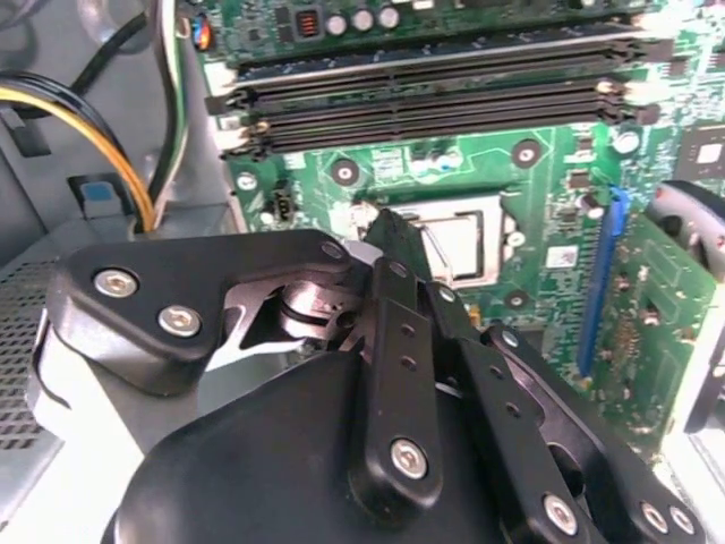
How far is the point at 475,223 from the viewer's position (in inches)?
7.76

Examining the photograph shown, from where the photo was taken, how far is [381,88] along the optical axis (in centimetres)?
17.0

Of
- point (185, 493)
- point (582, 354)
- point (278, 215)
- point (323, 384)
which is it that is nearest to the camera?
point (185, 493)

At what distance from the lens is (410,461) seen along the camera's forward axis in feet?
0.21

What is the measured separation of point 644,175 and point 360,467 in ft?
0.60

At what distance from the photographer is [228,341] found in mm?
98

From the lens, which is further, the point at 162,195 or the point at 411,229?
the point at 162,195

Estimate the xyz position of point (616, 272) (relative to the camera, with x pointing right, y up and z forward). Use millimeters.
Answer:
(110, -2, 192)

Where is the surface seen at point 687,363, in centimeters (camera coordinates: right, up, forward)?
(10.9, -3.2, 14.8)

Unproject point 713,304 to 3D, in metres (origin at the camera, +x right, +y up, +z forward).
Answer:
(0.107, -0.011, 0.134)

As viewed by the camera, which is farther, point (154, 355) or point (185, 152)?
point (185, 152)

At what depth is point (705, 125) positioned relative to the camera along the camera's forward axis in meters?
0.17

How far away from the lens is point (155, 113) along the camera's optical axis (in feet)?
0.64

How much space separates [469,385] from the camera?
92 mm

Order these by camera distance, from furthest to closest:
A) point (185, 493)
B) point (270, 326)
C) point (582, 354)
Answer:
point (582, 354) → point (270, 326) → point (185, 493)

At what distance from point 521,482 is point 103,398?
6.6cm

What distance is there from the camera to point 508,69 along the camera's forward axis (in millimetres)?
162

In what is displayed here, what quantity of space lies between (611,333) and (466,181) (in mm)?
96

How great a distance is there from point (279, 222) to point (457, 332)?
115mm

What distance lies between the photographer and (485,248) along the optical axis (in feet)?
0.67

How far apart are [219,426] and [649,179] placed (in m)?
0.20

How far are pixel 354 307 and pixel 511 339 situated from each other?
4.5 cm
